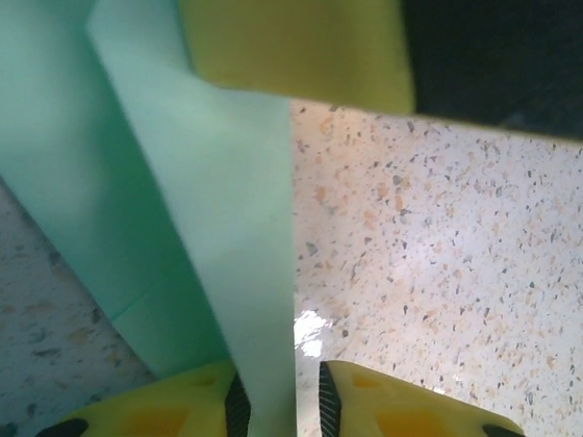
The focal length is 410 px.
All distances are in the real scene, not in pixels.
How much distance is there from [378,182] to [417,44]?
79mm

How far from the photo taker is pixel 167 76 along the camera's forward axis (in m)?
0.068

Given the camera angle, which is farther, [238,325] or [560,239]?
[560,239]

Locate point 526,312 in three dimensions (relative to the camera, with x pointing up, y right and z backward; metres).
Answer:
(-0.034, 0.086, -0.149)

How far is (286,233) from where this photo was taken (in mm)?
97

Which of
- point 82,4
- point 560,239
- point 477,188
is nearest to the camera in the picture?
point 82,4

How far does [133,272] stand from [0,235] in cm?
2.4

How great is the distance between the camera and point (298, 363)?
102 mm

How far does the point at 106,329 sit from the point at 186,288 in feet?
0.058

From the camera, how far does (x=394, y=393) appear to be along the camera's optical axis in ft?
0.236

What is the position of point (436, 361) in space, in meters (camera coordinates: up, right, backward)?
(-0.045, 0.045, -0.127)

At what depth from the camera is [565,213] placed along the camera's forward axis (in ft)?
0.519

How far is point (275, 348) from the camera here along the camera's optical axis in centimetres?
9.2

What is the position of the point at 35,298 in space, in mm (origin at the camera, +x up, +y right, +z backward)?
(-15, -48, -73)

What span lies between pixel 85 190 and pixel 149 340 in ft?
0.109

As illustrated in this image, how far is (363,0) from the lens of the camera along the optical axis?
3.4cm

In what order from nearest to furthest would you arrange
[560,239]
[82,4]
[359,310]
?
[82,4] < [359,310] < [560,239]

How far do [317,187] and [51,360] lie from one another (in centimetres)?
6.8

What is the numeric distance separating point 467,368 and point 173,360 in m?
0.099

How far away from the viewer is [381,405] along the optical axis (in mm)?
68

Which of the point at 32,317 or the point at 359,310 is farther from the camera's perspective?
the point at 359,310

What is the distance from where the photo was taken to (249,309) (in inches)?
3.55

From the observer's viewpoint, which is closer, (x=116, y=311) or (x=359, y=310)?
(x=116, y=311)
